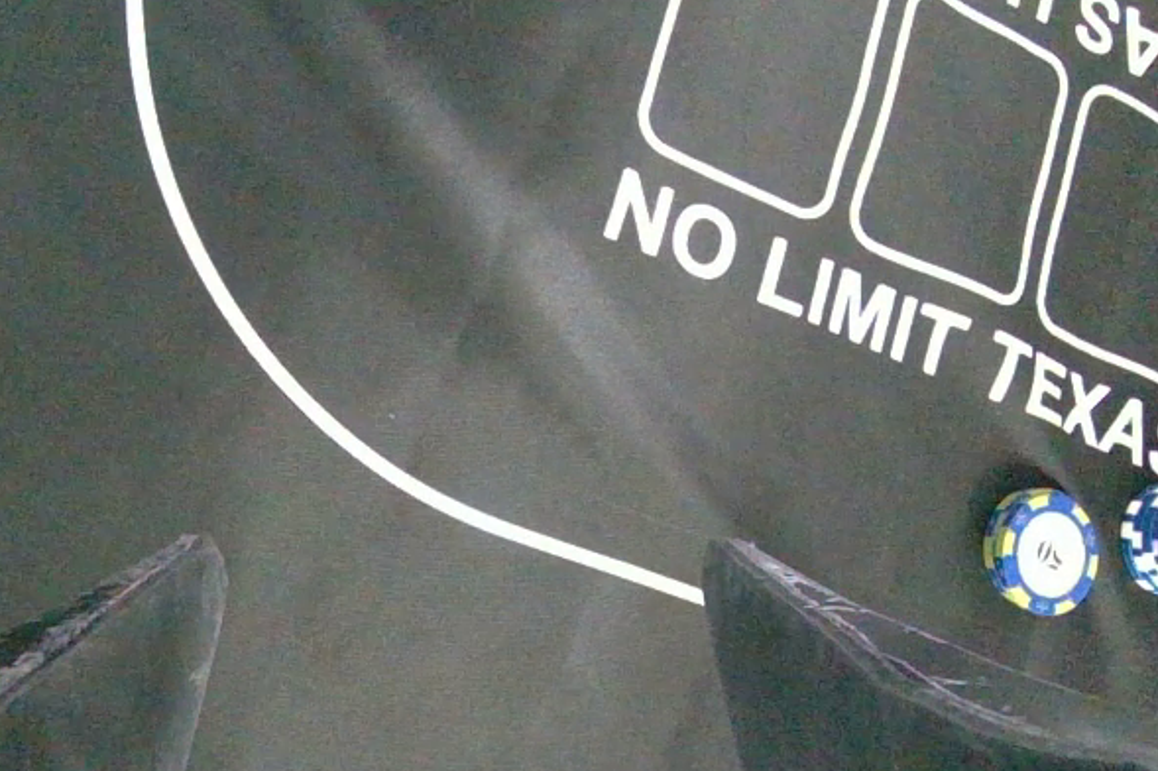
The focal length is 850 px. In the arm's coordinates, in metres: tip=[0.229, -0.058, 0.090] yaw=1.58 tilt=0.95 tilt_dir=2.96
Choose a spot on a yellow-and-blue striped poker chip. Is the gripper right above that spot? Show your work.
Yellow-and-blue striped poker chip: pixel (1037, 535)
Spot straight below the gripper: (378, 538)
Error right in the image ≈ 0.216 m
Error up in the image ≈ -0.002 m
Image right, in the arm's axes = (cos(yaw), sin(yaw)) = (cos(1.58), sin(1.58)) = (-0.009, 1.000)
Image up, in the arm's axes = (-sin(yaw), cos(yaw)) = (-1.000, -0.009)
Move = error right * image right + error up * image up = 0.216 * (-0.009, 1.000) + (-0.002) * (-1.000, -0.009) = (0.000, 0.216) m
Target = tip + move = (0.229, -0.058) + (0.000, 0.216) = (0.229, 0.158) m
Length of the move = sqrt(0.000^2 + 0.216^2) = 0.216 m
Lined up (within 0.02 m)? 0.216 >= 0.02, so no
